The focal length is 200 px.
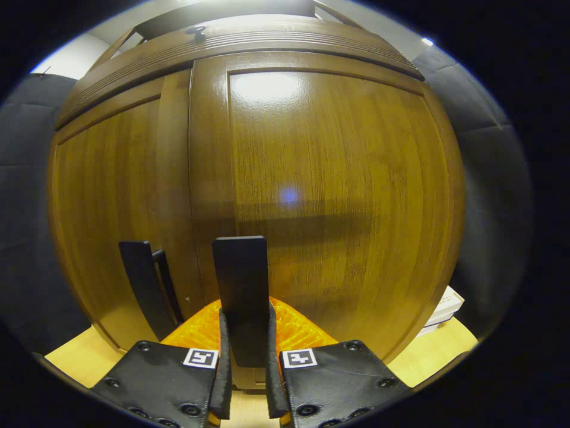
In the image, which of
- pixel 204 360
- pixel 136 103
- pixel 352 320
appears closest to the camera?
pixel 204 360

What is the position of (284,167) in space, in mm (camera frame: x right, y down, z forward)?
(1, -34, 120)

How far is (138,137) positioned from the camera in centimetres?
10.7

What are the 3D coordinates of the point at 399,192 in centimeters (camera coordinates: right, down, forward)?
(9.2, -1.9, 13.0)

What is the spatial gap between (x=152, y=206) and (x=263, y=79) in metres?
0.139

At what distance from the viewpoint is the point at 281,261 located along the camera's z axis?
0.129m

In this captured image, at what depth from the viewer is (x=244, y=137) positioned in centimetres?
11.4

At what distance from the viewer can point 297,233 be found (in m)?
0.127

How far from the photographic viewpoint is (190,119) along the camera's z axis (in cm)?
10.8

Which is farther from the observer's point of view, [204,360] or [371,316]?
[371,316]

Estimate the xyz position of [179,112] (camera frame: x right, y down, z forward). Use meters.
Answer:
(-0.073, -0.087, 0.105)

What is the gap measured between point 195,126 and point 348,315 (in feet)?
0.701

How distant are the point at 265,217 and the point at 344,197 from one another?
5.6 centimetres

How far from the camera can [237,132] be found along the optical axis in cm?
11.3

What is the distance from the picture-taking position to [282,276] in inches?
5.16

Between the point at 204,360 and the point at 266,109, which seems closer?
the point at 204,360

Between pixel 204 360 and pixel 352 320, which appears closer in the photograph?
pixel 204 360

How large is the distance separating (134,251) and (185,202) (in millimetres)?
58

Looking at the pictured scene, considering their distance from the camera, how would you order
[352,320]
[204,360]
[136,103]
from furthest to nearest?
[352,320]
[136,103]
[204,360]

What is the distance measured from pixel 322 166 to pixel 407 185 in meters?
0.076

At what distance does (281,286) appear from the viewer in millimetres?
132

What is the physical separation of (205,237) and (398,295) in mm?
182

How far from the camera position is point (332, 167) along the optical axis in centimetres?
12.3
